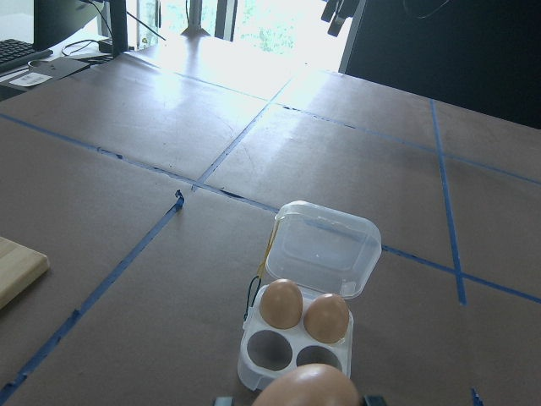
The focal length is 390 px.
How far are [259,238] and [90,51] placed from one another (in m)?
0.94

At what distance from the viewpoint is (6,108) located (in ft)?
2.23

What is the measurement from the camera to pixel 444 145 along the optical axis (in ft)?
3.04

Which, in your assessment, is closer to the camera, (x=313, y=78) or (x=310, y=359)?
(x=310, y=359)

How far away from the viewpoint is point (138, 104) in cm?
79.0

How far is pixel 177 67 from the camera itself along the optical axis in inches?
39.81

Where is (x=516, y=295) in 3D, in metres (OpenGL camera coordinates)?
(0.335, -0.123, -0.534)

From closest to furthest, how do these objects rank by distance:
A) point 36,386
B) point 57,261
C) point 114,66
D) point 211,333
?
point 36,386 < point 211,333 < point 57,261 < point 114,66

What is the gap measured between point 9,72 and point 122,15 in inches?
12.30

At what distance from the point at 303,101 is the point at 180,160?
442 millimetres

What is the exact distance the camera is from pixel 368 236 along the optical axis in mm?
357

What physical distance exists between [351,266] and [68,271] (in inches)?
11.85

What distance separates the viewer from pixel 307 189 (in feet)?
2.15

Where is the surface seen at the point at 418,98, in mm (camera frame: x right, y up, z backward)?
(445, 323, -1190)

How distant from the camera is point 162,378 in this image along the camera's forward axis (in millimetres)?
351

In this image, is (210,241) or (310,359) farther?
(210,241)

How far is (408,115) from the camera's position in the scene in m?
1.05

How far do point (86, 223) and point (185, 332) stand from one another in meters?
0.20

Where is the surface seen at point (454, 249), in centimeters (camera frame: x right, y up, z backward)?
(27.7, -6.6, -59.5)

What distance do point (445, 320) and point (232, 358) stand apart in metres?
0.27

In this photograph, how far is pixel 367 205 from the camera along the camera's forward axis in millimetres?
653

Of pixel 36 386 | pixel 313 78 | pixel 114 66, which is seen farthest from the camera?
pixel 313 78

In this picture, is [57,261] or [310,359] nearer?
[310,359]
